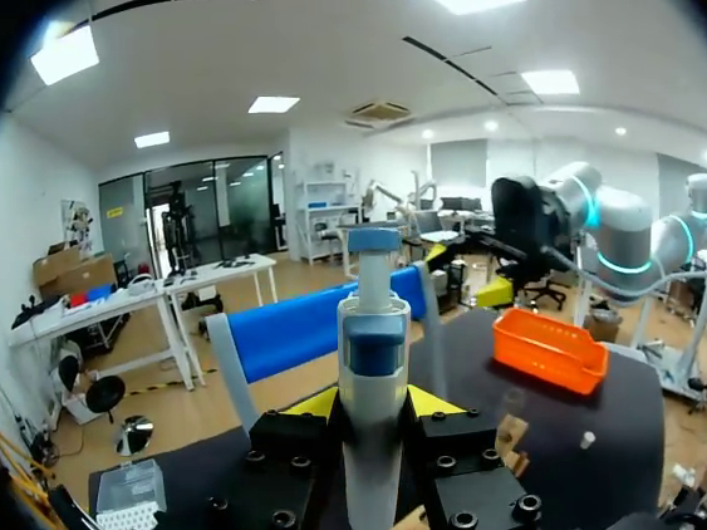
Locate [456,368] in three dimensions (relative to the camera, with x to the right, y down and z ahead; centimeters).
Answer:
(23.0, 23.0, 53.3)

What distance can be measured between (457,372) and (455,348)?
9.7cm

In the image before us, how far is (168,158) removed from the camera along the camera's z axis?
4165mm

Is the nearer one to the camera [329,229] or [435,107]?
[435,107]

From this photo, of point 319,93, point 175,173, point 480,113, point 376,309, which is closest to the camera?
point 376,309

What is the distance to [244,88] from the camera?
8.089 ft

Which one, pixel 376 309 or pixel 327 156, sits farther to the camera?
pixel 327 156

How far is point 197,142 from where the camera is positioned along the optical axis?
13.622 ft

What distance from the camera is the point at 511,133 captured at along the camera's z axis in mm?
4028

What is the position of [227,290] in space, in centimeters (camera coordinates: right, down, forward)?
(-182.9, 34.1, 356.3)

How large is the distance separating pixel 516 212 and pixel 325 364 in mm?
1775

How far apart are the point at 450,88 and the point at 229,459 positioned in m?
3.827

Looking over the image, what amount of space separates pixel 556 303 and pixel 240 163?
618.6cm

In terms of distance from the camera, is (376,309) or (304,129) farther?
(304,129)

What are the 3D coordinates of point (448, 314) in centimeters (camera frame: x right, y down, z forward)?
(93.1, 47.7, 245.5)

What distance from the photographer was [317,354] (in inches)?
10.91

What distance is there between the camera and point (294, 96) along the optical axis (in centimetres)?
298.2

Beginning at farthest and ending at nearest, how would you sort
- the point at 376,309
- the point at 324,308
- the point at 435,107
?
1. the point at 435,107
2. the point at 324,308
3. the point at 376,309

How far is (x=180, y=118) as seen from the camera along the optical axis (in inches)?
109.24

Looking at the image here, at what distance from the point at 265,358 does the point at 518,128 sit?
17.120 ft

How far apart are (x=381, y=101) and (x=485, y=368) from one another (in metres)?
3.894

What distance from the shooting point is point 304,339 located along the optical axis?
0.272 meters

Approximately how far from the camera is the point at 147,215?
415.0 centimetres
